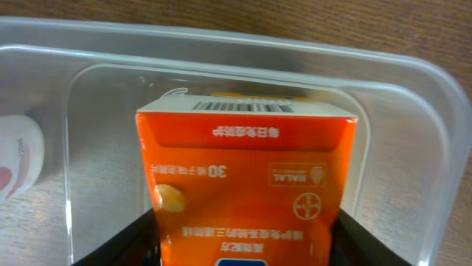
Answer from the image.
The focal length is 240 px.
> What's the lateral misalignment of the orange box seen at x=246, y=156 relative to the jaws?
0.4 cm to the right
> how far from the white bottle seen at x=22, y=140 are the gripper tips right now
roughly 15.9 cm
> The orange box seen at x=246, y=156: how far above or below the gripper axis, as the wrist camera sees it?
3.4 cm up
